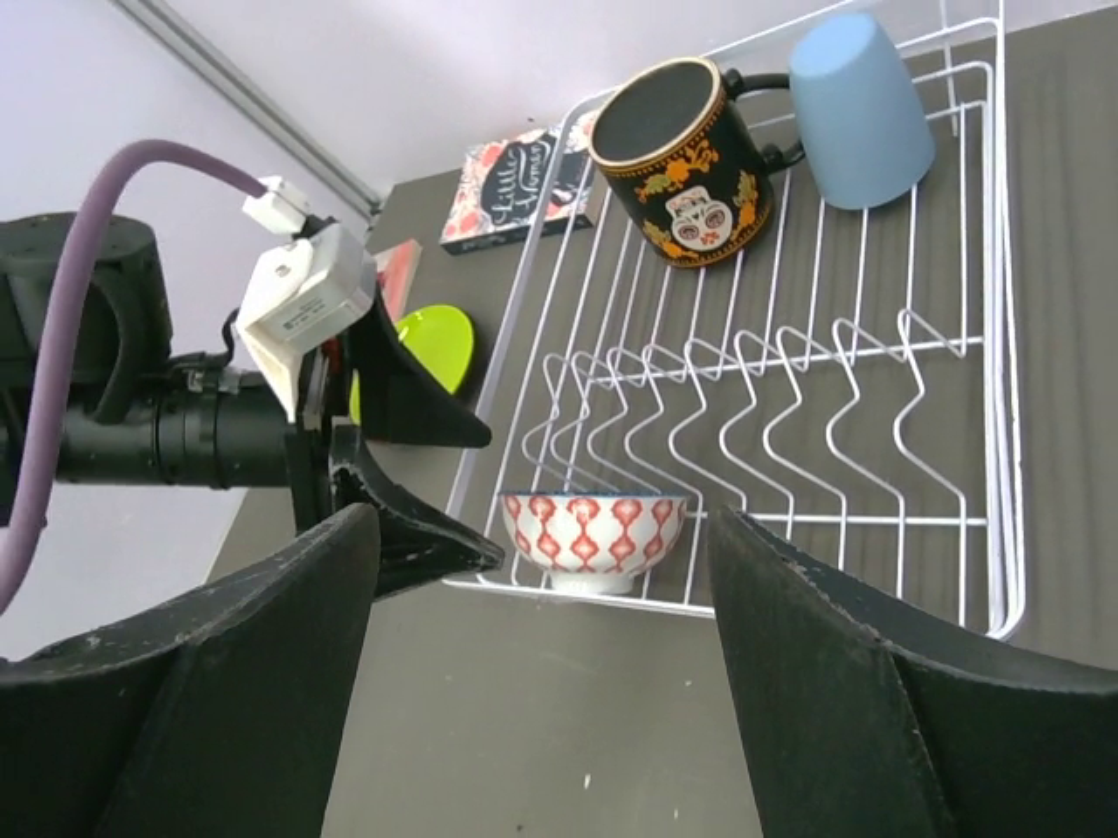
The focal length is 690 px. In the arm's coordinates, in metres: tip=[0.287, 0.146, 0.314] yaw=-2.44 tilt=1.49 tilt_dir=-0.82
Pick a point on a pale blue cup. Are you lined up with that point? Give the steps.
Pale blue cup: at (860, 112)
Going straight down, the gripper lands at: (850, 731)
Offset right in the image ≈ 0.107 m
Offset up in the image ≈ 0.322 m
Image right, in the arm's axes = (cos(yaw), sin(yaw)) = (cos(-2.44), sin(-2.44)) = (-0.764, -0.645)
Image up, in the arm's axes = (-sin(yaw), cos(yaw)) = (0.645, -0.764)
Move = offset right * image right + offset up * image up = 0.107 * (-0.764, -0.645) + 0.322 * (0.645, -0.764) = (0.126, -0.315) m
Goal = tip + move = (0.287, 0.146) + (0.126, -0.315) = (0.413, -0.169) m
Distance to move = sqrt(0.126^2 + (-0.315)^2) = 0.339 m
Lined up (within 0.02 m)? 0.339 >= 0.02, so no
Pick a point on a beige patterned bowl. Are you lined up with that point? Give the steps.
Beige patterned bowl: at (591, 542)
Going straight down, the gripper lands at: (850, 731)
Offset right in the image ≈ -0.090 m
Offset up in the image ≈ 0.088 m
Image right, in the arm's axes = (cos(yaw), sin(yaw)) = (cos(-2.44), sin(-2.44)) = (-0.764, -0.645)
Image up, in the arm's axes = (-sin(yaw), cos(yaw)) = (0.645, -0.764)
Move = offset right * image right + offset up * image up = -0.090 * (-0.764, -0.645) + 0.088 * (0.645, -0.764) = (0.126, -0.009) m
Goal = tip + move = (0.287, 0.146) + (0.126, -0.009) = (0.413, 0.137) m
Distance to move = sqrt(0.126^2 + (-0.009)^2) = 0.126 m
Lined up (within 0.02 m)? 0.126 >= 0.02, so no
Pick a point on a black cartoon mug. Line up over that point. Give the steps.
Black cartoon mug: at (673, 149)
Going straight down, the gripper lands at: (850, 731)
Offset right in the image ≈ -0.002 m
Offset up in the image ≈ 0.330 m
Image right, in the arm's axes = (cos(yaw), sin(yaw)) = (cos(-2.44), sin(-2.44)) = (-0.764, -0.645)
Image up, in the arm's axes = (-sin(yaw), cos(yaw)) = (0.645, -0.764)
Move = offset right * image right + offset up * image up = -0.002 * (-0.764, -0.645) + 0.330 * (0.645, -0.764) = (0.214, -0.251) m
Goal = tip + move = (0.287, 0.146) + (0.214, -0.251) = (0.501, -0.105) m
Distance to move = sqrt(0.214^2 + (-0.251)^2) = 0.330 m
Lined up before the move (within 0.02 m)? 0.330 >= 0.02, so no
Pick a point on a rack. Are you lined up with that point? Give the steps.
Rack: at (821, 383)
Going straight down, the gripper lands at: (850, 731)
Offset right in the image ≈ 0.033 m (measured in the arm's xy plane; from this camera angle, the point appears left of the landing spot)
Offset up in the image ≈ 0.209 m
Image right, in the arm's axes = (cos(yaw), sin(yaw)) = (cos(-2.44), sin(-2.44)) = (-0.764, -0.645)
Image up, in the arm's axes = (-sin(yaw), cos(yaw)) = (0.645, -0.764)
Move = offset right * image right + offset up * image up = 0.033 * (-0.764, -0.645) + 0.209 * (0.645, -0.764) = (0.110, -0.181) m
Goal = tip + move = (0.287, 0.146) + (0.110, -0.181) = (0.397, -0.035) m
Distance to move = sqrt(0.110^2 + (-0.181)^2) = 0.212 m
Lined up (within 0.02 m)? 0.212 >= 0.02, so no
